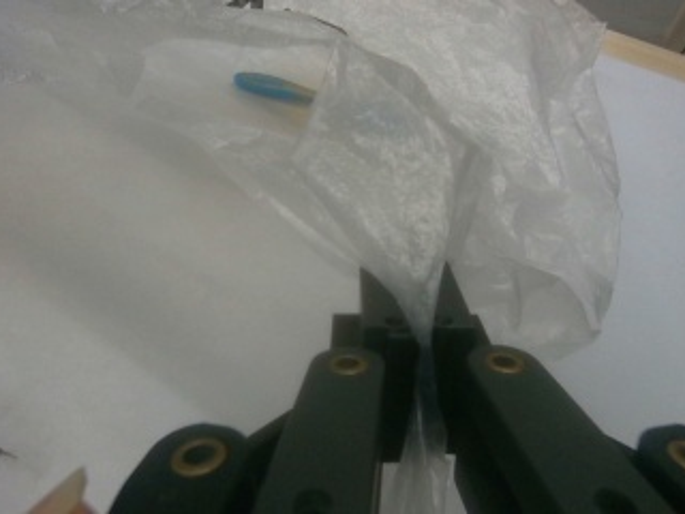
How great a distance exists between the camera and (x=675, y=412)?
8.28 inches

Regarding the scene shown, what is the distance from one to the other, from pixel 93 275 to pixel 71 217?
0.042 m

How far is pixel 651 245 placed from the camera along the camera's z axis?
0.879 ft

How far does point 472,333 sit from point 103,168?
0.261 m

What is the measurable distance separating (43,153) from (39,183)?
0.025m

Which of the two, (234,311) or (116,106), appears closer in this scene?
(234,311)

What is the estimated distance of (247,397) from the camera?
0.203m

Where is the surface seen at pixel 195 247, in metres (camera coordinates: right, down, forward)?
(-0.077, -0.005, 0.247)

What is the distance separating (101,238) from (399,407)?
0.217 m

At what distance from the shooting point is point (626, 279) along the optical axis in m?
0.252

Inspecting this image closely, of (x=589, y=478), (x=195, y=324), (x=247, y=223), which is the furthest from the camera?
(x=247, y=223)

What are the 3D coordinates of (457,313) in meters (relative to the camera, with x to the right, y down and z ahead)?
(0.021, 0.010, 0.084)

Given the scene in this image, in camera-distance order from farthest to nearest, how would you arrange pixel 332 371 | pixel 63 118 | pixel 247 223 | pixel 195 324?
pixel 63 118 > pixel 247 223 > pixel 195 324 > pixel 332 371

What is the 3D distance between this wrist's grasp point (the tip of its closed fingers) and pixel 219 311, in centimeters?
13.6

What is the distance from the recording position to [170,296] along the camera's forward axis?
0.752 ft

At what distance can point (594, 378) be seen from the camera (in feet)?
0.715

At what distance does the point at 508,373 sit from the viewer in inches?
2.65

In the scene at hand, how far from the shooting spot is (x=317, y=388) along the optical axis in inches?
2.58

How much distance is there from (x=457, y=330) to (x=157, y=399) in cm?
16.3

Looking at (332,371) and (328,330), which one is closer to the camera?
(332,371)

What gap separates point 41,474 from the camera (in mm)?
182

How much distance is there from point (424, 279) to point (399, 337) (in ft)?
0.068

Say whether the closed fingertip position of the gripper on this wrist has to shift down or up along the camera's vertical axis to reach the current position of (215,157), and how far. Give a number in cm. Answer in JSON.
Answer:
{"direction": "up", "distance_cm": 6.7}

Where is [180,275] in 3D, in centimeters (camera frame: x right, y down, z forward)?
(-8.1, 0.9, 23.6)

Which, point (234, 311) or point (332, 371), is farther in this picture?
point (234, 311)

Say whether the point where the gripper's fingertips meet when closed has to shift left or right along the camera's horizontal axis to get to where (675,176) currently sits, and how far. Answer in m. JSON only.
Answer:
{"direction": "right", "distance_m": 0.212}

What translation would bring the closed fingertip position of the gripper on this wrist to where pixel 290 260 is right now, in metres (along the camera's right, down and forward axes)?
(-0.040, -0.005, 0.134)
